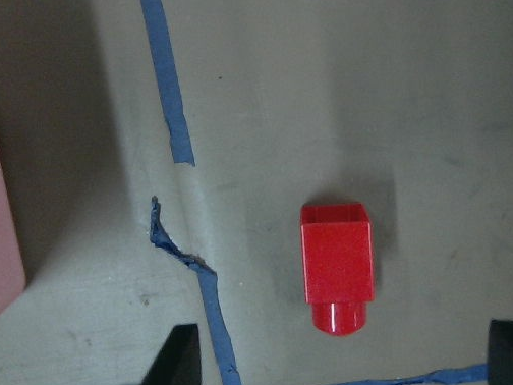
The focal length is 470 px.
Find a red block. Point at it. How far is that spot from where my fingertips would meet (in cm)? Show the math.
Where the fingertips would meet: at (342, 335), depth ≈ 16.0 cm
Red block: at (337, 237), depth ≈ 20.7 cm
Ahead = object depth - fingertip depth = 20.7 - 16.0 = 4.7 cm
Right of the fingertips ≈ 0.1 cm
Down from the fingertips ≈ -2.5 cm
Distance = √(ahead² + right² + down²) = √(4.7² + 0.1² + (-2.5)²) = 5.3 cm
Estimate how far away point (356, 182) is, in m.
0.233
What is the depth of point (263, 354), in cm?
24.9
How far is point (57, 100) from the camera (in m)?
0.228
